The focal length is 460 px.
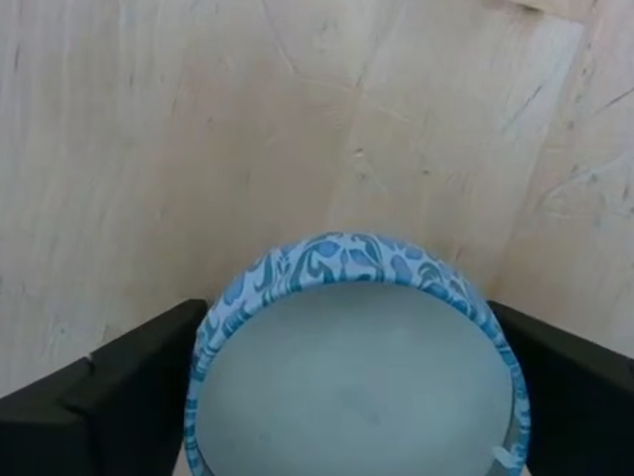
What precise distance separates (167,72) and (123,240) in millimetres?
39

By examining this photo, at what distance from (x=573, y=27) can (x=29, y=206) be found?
0.128 meters

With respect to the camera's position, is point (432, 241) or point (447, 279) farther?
point (432, 241)

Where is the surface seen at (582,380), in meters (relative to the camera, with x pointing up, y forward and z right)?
(-0.023, 0.074, 0.042)

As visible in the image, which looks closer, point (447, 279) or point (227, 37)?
point (447, 279)

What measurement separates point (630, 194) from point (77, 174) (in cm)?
12.7

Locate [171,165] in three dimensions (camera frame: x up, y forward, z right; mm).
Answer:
(16, 102, -33)

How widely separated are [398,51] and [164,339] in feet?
0.250

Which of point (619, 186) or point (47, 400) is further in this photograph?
point (619, 186)

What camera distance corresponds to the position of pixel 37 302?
107mm

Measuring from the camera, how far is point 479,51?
100mm

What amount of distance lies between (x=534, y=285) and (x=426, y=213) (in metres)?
0.032

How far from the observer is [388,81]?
0.330 feet

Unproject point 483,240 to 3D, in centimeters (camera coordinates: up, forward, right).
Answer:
(-0.1, 10.8, 3.9)

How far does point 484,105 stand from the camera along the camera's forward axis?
10.2cm

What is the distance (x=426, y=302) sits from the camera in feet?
0.256

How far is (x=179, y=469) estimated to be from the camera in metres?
0.113

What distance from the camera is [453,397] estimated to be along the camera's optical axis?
81 millimetres

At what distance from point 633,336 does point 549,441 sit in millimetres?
50

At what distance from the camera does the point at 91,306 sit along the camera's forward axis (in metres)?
0.107

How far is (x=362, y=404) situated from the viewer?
0.268 ft
